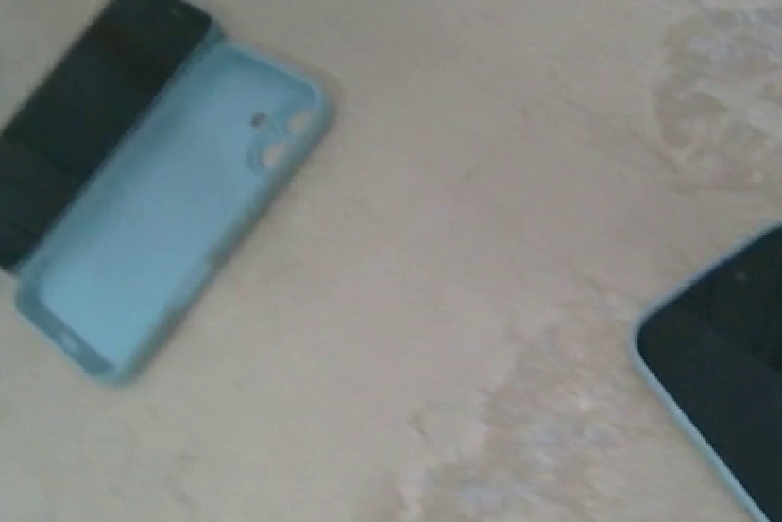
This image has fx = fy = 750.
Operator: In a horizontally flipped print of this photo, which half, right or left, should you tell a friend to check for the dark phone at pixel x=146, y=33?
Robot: Right.
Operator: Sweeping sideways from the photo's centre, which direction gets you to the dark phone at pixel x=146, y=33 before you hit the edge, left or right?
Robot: Left.
